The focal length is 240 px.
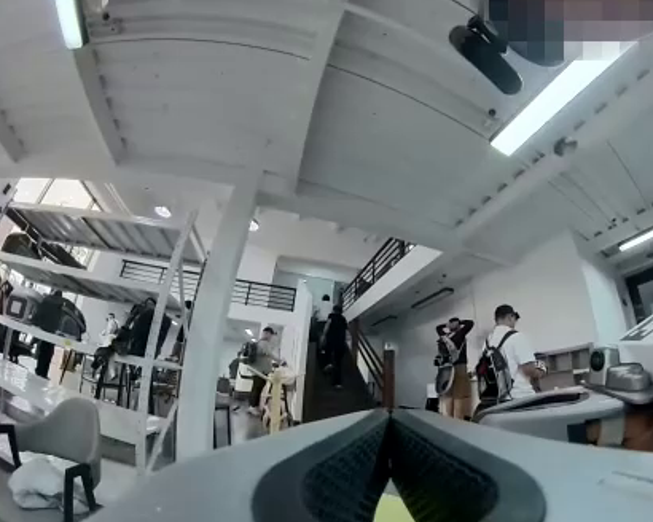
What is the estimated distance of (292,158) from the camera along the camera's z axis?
2458mm

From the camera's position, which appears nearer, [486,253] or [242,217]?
[242,217]

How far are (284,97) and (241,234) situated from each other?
1216 millimetres

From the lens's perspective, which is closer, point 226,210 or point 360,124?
point 360,124

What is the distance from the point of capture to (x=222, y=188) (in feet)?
8.621

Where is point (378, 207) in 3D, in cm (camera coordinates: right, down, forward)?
(59.9, -65.0, 283.2)

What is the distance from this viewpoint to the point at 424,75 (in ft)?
4.918

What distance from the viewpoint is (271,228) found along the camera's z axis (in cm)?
828.9

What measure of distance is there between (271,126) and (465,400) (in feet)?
13.979

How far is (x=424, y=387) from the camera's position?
4.389 metres

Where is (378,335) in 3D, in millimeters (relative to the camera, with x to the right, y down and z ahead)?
(1381, 2046, 6305)

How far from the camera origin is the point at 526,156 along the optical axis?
1.788m

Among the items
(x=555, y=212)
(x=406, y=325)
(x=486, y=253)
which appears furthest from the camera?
(x=406, y=325)

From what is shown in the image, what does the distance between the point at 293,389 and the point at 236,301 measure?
210.66 inches

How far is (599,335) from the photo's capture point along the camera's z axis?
1613 millimetres

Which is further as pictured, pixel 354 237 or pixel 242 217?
pixel 354 237

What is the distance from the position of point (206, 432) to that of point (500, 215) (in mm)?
3840

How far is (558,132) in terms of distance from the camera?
57.23 inches

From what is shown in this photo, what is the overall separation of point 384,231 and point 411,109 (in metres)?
1.425

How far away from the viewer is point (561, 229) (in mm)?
2464

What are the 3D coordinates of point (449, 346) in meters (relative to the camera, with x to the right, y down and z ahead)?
(1.693, 1.187, 2.900)

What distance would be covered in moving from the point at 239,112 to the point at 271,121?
29.2 centimetres

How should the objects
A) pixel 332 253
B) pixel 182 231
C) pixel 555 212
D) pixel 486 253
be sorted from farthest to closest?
pixel 332 253, pixel 486 253, pixel 555 212, pixel 182 231
